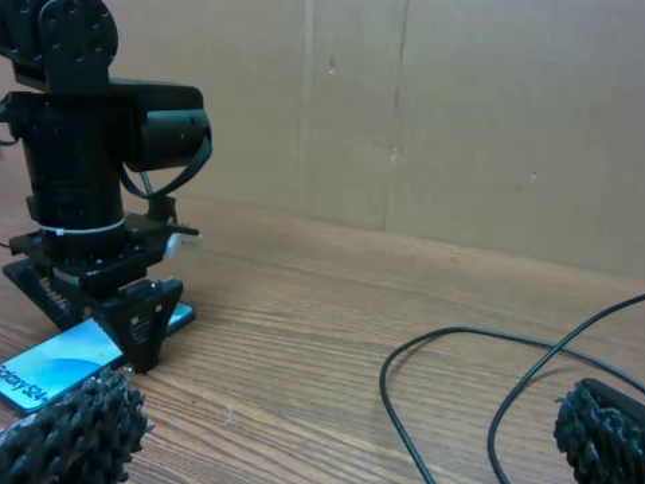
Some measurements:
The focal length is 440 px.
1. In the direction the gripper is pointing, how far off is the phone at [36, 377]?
18.6 cm
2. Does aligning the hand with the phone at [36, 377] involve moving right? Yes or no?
No
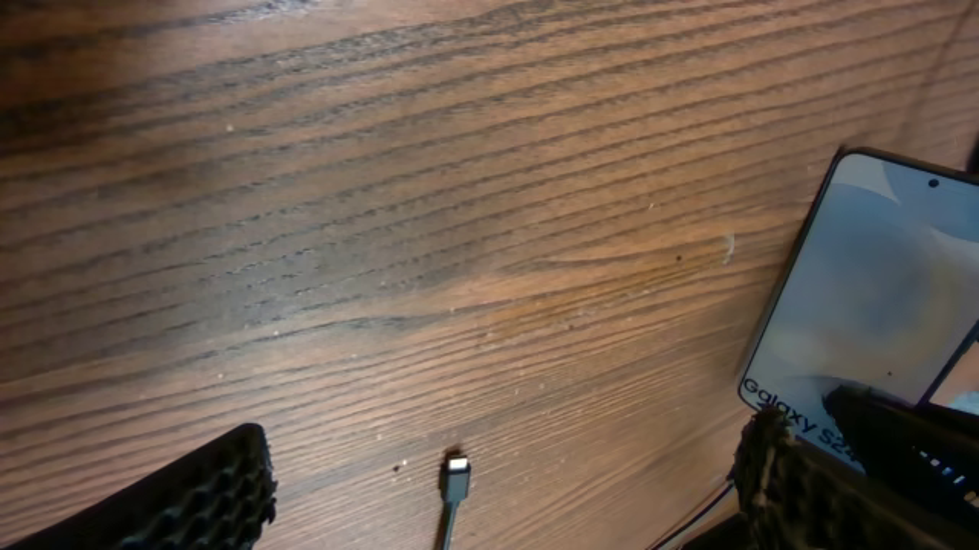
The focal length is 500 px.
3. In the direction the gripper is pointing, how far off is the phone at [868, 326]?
13.6 cm
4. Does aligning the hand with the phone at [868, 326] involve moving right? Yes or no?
Yes
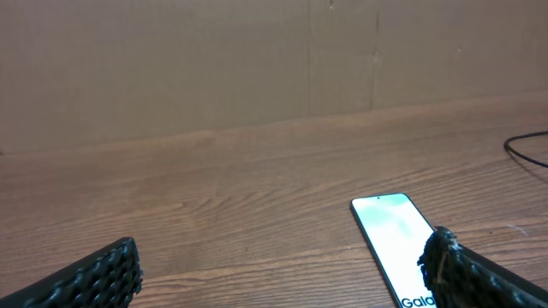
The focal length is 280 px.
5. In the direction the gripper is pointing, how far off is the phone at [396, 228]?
17.4 cm
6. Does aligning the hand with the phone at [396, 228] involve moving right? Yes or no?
Yes
